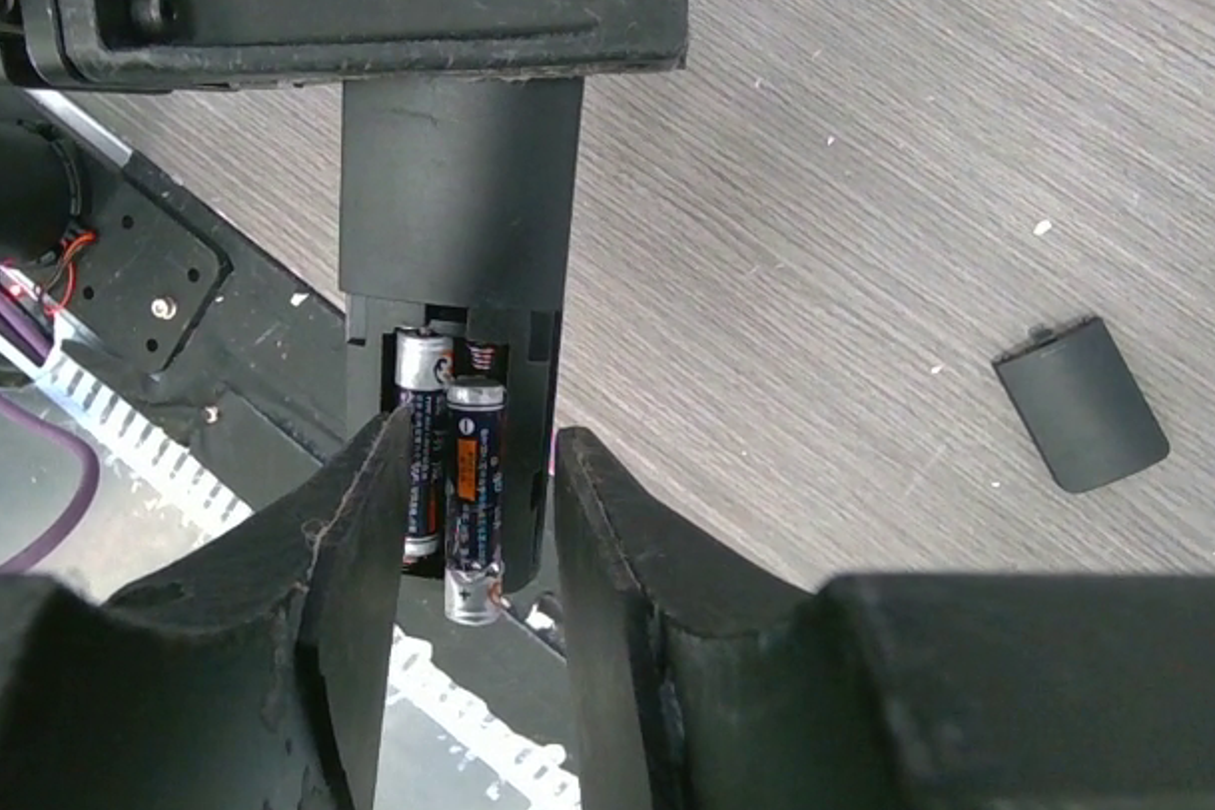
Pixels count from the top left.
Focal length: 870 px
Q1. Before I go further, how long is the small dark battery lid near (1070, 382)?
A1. 5.9 cm

